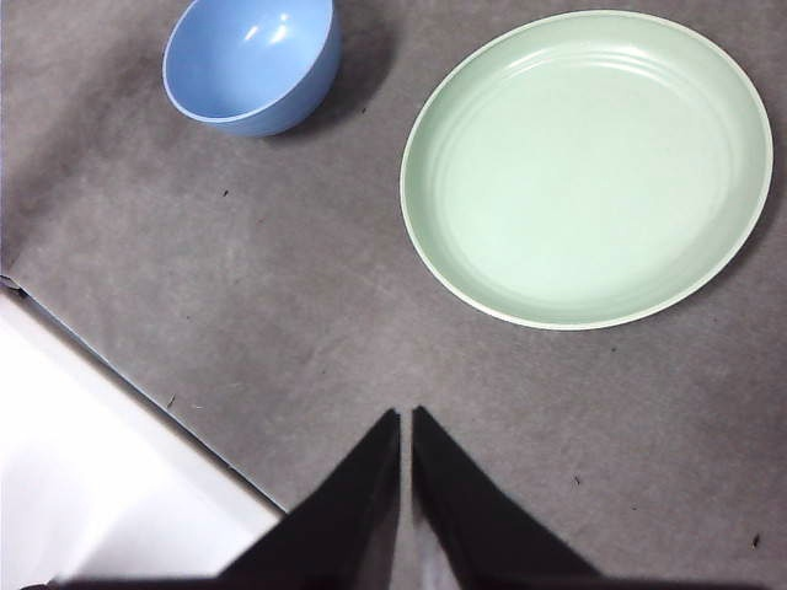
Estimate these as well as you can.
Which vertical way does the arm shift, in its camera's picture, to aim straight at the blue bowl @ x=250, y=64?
Up from the camera's view.
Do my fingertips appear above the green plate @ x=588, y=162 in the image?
No.
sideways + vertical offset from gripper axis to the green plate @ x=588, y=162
Move the gripper 4.4 inches right and 0.9 inches up.
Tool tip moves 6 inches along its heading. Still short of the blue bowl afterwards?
yes
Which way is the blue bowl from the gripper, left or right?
Pretty sure it's left.
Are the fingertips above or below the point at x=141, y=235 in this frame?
The fingertips appear below the point at x=141, y=235 in the frame.
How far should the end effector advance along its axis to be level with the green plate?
9.4 inches or so.
